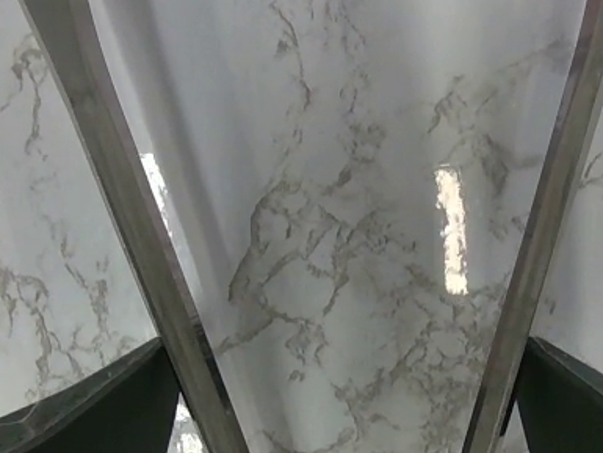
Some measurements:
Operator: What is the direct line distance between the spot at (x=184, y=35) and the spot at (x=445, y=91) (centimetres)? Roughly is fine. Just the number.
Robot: 6
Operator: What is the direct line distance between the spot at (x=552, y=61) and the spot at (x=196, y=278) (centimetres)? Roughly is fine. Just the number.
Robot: 10
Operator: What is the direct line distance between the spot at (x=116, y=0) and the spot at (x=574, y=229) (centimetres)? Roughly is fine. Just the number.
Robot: 12
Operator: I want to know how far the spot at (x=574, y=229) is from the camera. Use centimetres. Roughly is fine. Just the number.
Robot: 14
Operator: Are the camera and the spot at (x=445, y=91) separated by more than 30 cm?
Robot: Nope.
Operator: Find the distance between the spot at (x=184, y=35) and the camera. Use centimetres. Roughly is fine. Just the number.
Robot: 15
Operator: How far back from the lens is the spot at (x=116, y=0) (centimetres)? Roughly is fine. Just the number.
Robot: 15
